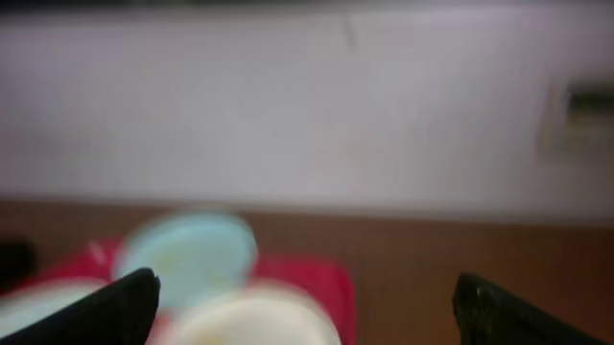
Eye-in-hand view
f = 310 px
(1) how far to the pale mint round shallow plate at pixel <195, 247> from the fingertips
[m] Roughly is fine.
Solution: approximately 0.42 m
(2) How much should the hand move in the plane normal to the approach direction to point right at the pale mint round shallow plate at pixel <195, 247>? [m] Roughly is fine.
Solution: left 0.17 m, down 0.23 m
